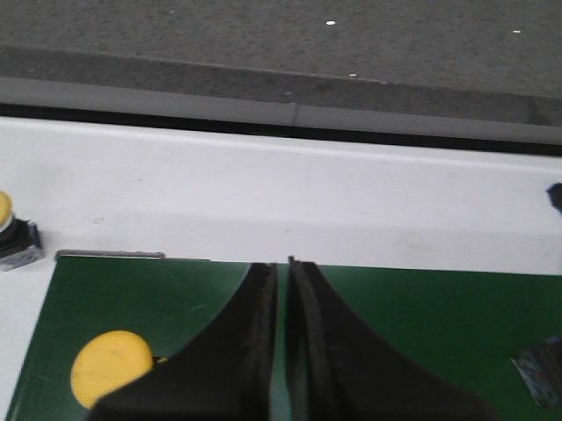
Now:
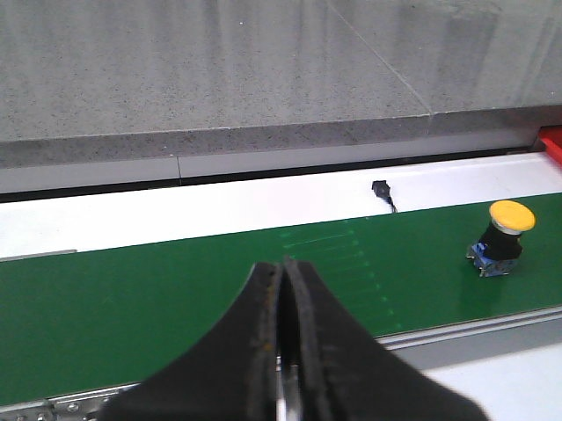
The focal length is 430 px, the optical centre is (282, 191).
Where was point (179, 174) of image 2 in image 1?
[294, 122]
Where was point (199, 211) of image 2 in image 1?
[315, 184]
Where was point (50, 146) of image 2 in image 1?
[141, 69]
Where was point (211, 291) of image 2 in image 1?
hidden
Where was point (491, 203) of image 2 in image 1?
out of view
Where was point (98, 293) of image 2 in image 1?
[194, 339]
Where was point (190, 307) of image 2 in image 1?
hidden
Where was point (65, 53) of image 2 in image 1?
out of view
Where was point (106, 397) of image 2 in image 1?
out of view
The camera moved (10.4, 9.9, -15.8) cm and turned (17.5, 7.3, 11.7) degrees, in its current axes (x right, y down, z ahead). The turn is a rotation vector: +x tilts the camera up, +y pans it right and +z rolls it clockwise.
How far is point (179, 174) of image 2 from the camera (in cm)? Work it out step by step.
Same point in image 1: (294, 122)
Lens distortion: small
Without the rotation = (294, 122) rotated by (-17.5, -7.3, -11.7) degrees = (238, 258)
Parallax in y = 258 - 174 = 84 px
Pixels from centre = 258 - 191 = 67 px
Depth = (focal length * move down - pixels from centre * move ahead) / parallax = (430 * 9.9 - 67 * (-15.8)) / 84 = (4257 - (-1058.6)) / 84 = 5315.6 / 84 = 63.3 cm
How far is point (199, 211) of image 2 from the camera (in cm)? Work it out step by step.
Same point in image 1: (315, 184)
Lens distortion: small
Without the rotation = (315, 184) rotated by (-17.5, -7.3, -11.7) degrees = (272, 317)
Parallax in y = 317 - 211 = 106 px
Pixels from centre = 317 - 191 = 126 px
Depth = (focal length * move down - pixels from centre * move ahead) / parallax = (430 * 9.9 - 126 * (-15.8)) / 106 = (4257 - (-1990.8)) / 106 = 6247.8 / 106 = 58.9 cm
